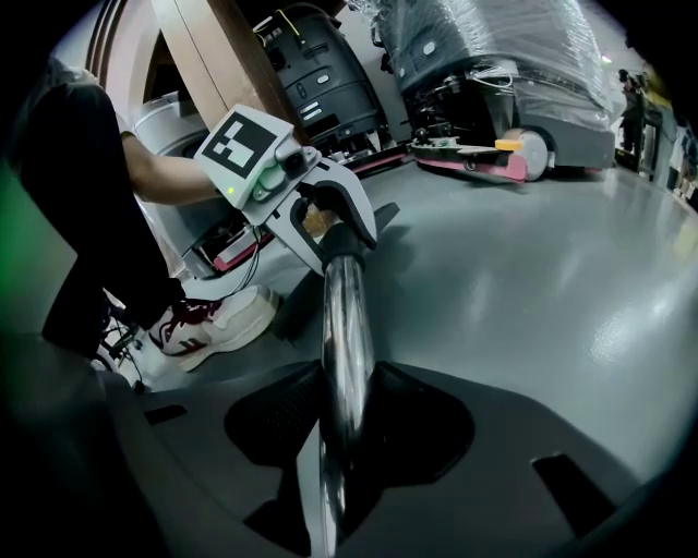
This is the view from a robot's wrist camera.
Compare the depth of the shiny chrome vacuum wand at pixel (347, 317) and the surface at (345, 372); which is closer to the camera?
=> the surface at (345, 372)
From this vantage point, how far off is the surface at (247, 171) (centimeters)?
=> 11.4 centimeters
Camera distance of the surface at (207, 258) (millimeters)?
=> 487 millimeters
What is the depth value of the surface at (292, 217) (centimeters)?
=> 16.1 centimeters
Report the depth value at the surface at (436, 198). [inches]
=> 13.5 inches
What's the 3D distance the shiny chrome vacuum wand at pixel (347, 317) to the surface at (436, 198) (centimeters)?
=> 38.3 centimeters
